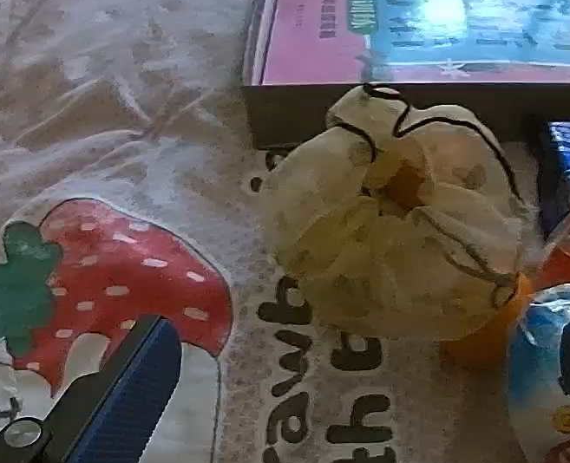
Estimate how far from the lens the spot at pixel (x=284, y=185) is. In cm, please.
17.2 cm
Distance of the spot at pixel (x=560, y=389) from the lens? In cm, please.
13.2 cm
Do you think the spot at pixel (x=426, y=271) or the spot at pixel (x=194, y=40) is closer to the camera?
The spot at pixel (x=426, y=271)
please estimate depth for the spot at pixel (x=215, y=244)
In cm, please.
21.3 cm
